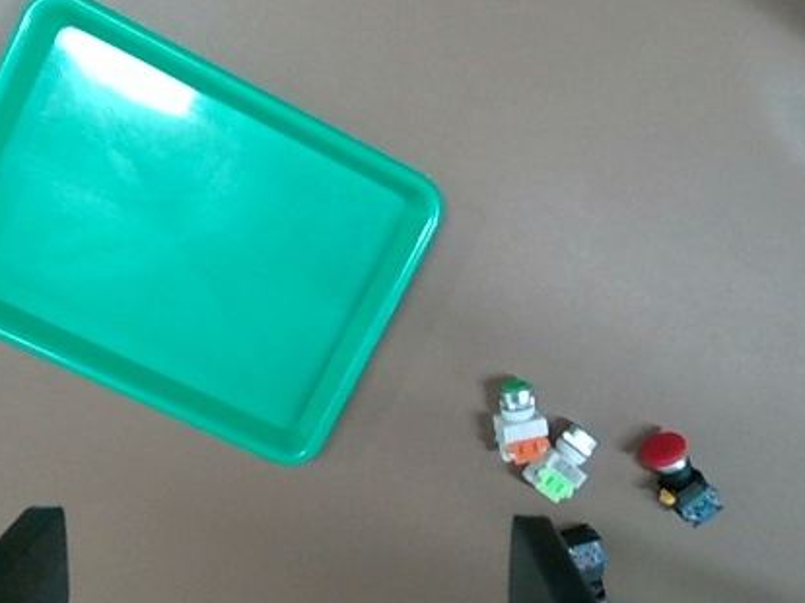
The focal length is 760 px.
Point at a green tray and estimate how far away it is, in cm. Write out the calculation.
Location: (150, 224)
Endpoints: (99, 383), (248, 83)
Span in pixels = sqrt((248 - 99)^2 + (383 - 83)^2) = 335 px
True span: about 25.3 cm
Depth = focal length * true span / span in pixels = 760 * 25.3 / 335 = 57.4 cm
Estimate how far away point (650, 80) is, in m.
0.60
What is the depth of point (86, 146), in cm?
56.6
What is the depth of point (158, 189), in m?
0.58
